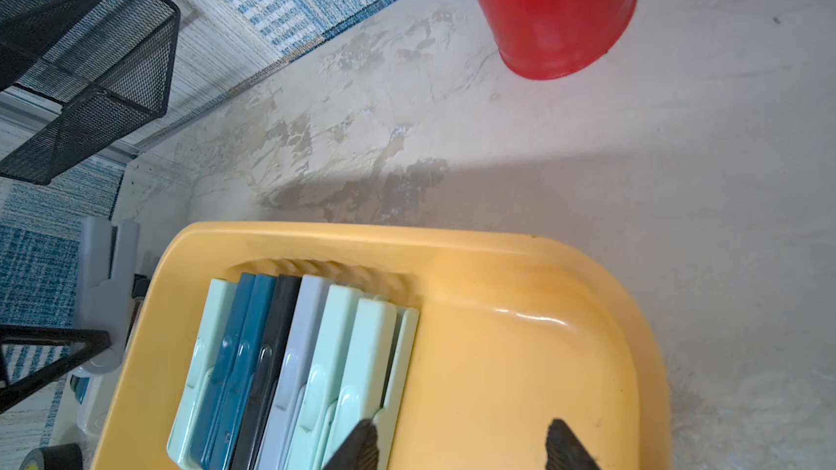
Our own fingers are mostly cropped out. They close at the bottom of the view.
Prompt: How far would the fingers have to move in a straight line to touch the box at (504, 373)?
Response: About 3.8 inches.

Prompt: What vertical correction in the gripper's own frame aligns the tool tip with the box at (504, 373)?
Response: 2.0 inches down.

